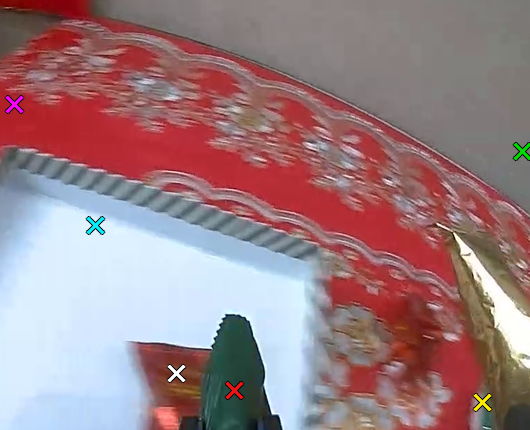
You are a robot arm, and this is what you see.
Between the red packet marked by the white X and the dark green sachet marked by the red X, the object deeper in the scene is the red packet.
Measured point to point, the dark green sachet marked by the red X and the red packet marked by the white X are 0.093 metres apart.
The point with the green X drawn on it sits 0.625 metres from the camera.
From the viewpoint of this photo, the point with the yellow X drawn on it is 0.295 metres away.
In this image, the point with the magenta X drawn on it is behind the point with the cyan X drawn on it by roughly 0.069 metres.
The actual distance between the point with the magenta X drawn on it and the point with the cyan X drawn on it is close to 0.177 metres.
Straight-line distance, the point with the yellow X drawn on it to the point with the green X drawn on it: 0.497 metres.
